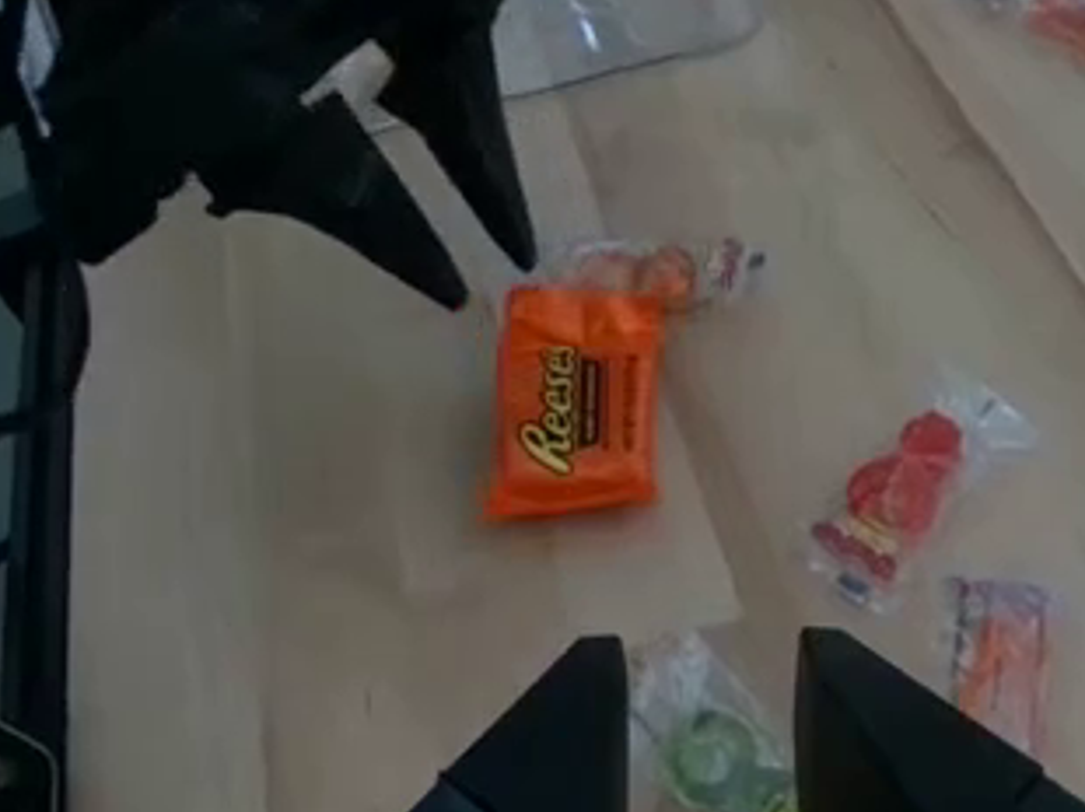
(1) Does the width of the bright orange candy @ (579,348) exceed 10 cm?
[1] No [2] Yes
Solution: [1]
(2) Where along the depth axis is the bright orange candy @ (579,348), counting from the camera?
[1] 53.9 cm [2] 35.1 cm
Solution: [2]
